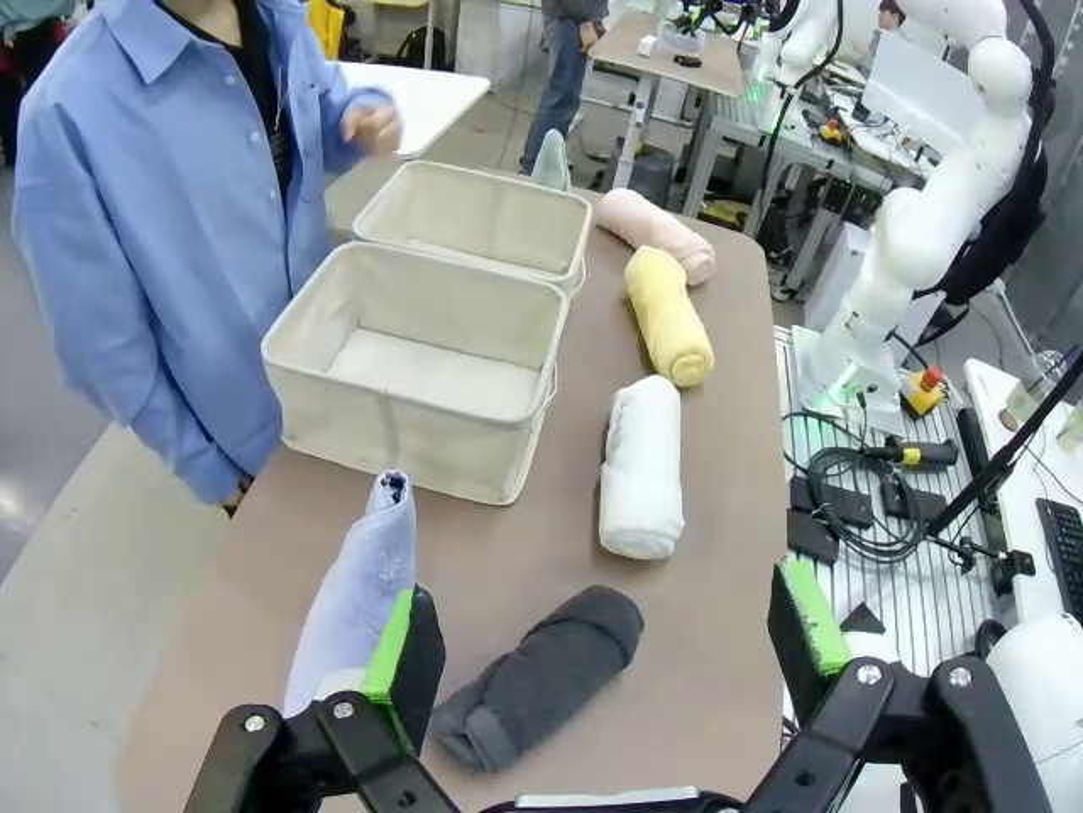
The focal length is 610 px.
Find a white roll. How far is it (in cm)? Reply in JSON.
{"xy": [640, 512], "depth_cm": 58.7}
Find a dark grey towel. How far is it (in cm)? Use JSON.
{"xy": [532, 690], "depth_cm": 45.5}
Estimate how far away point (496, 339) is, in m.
0.76
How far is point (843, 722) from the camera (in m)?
0.08
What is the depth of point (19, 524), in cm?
134.8
